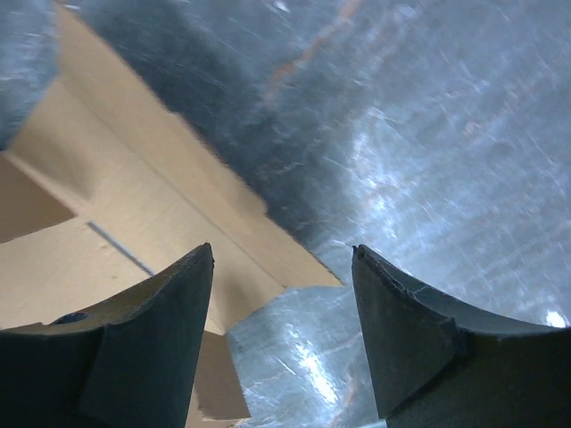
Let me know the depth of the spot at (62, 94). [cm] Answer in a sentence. The estimated depth of the spot at (62, 94) from the camera is 19.0 cm.
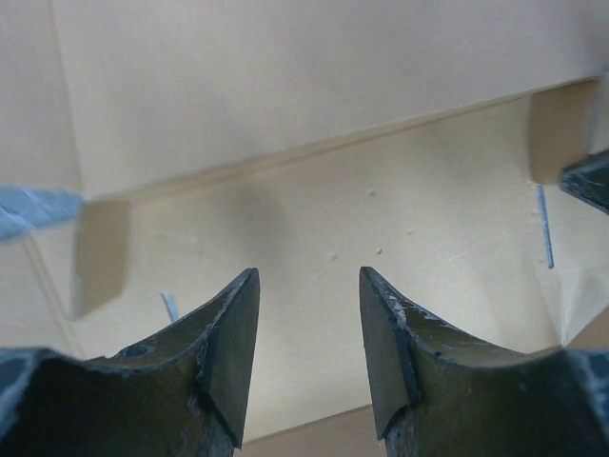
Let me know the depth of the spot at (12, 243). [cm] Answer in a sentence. The estimated depth of the spot at (12, 243) from the camera is 22.1 cm.
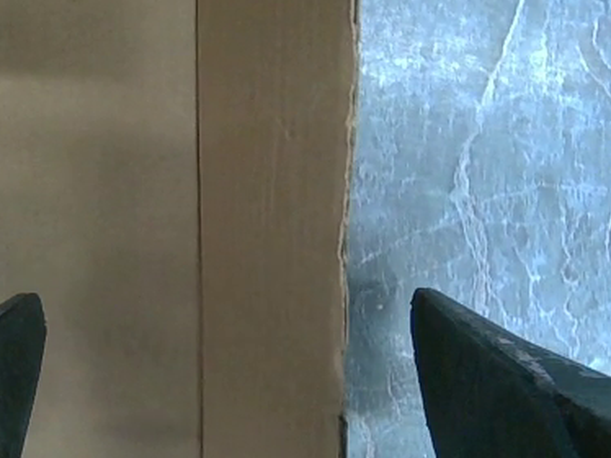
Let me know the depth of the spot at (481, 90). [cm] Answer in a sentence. The estimated depth of the spot at (481, 90) from the camera is 16.0 cm.
